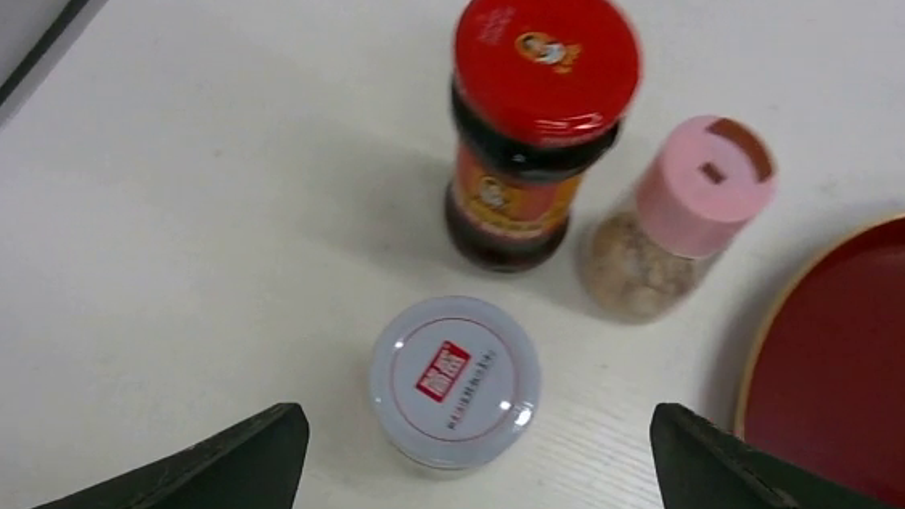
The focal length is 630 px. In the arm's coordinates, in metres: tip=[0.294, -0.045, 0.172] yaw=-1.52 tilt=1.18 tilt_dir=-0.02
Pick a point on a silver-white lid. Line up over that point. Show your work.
Silver-white lid: at (455, 365)
Where the gripper would land: (452, 455)
Gap right in the picture ≈ 0.001 m
Gap up in the picture ≈ 0.032 m
Picture right, in the arm's axes = (cos(yaw), sin(yaw)) = (cos(-1.52), sin(-1.52)) = (0.051, -0.999)
Picture up, in the arm's axes = (-sin(yaw), cos(yaw)) = (0.999, 0.051)
Move = gap right × picture right + gap up × picture up = 0.001 × (0.051, -0.999) + 0.032 × (0.999, 0.051) = (0.032, 0.001) m
Goal = tip + move = (0.294, -0.045) + (0.032, 0.001) = (0.326, -0.044) m
Length of the move = √(0.032² + 0.001²) = 0.032 m
Lined up to begin with (within 0.02 m)? 0.032 ≥ 0.02, so no
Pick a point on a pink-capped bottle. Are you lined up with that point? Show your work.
Pink-capped bottle: at (709, 179)
Where the gripper would land: (452, 455)
Gap right in the picture ≈ 0.095 m
Gap up in the picture ≈ 0.103 m
Picture right, in the arm's axes = (cos(yaw), sin(yaw)) = (cos(-1.52), sin(-1.52)) = (0.051, -0.999)
Picture up, in the arm's axes = (-sin(yaw), cos(yaw)) = (0.999, 0.051)
Move = gap right × picture right + gap up × picture up = 0.095 × (0.051, -0.999) + 0.103 × (0.999, 0.051) = (0.108, -0.090) m
Goal = tip + move = (0.294, -0.045) + (0.108, -0.090) = (0.402, -0.135) m
Length of the move = √(0.108² + (-0.090)²) = 0.141 m
Lined up (within 0.02 m)? 0.141 ≥ 0.02, so no
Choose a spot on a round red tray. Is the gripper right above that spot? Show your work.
Round red tray: at (884, 373)
Where the gripper would land: (452, 455)
Gap right in the picture ≈ 0.243 m
Gap up in the picture ≈ 0.058 m
Picture right, in the arm's axes = (cos(yaw), sin(yaw)) = (cos(-1.52), sin(-1.52)) = (0.051, -0.999)
Picture up, in the arm's axes = (-sin(yaw), cos(yaw)) = (0.999, 0.051)
Move = gap right × picture right + gap up × picture up = 0.243 × (0.051, -0.999) + 0.058 × (0.999, 0.051) = (0.070, -0.240) m
Goal = tip + move = (0.294, -0.045) + (0.070, -0.240) = (0.364, -0.285) m
Length of the move = √(0.070² + (-0.240)²) = 0.250 m
Lined up (within 0.02 m)? 0.250 ≥ 0.02, so no
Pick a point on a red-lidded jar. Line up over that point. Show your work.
Red-lidded jar: at (545, 82)
Where the gripper would land: (452, 455)
Gap right in the picture ≈ 0.026 m
Gap up in the picture ≈ 0.119 m
Picture right, in the arm's axes = (cos(yaw), sin(yaw)) = (cos(-1.52), sin(-1.52)) = (0.051, -0.999)
Picture up, in the arm's axes = (-sin(yaw), cos(yaw)) = (0.999, 0.051)
Move = gap right × picture right + gap up × picture up = 0.026 × (0.051, -0.999) + 0.119 × (0.999, 0.051) = (0.120, -0.020) m
Goal = tip + move = (0.294, -0.045) + (0.120, -0.020) = (0.414, -0.065) m
Length of the move = √(0.120² + (-0.020)²) = 0.122 m
Lined up to begin with (within 0.02 m)? 0.122 ≥ 0.02, so no
